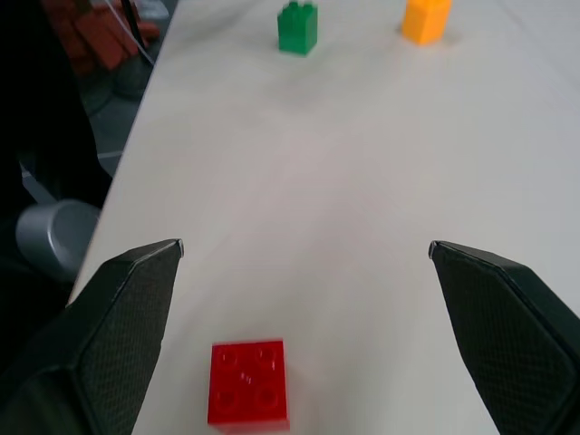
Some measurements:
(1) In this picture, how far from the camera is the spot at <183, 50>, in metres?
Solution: About 0.415 metres from the camera.
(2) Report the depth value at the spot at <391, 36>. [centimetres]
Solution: It's about 40.8 centimetres away.
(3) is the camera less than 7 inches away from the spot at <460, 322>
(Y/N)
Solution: Y
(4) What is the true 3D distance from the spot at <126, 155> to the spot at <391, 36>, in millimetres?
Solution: 318 millimetres or so.
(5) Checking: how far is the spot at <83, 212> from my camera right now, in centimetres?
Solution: Its depth is about 39.2 centimetres.
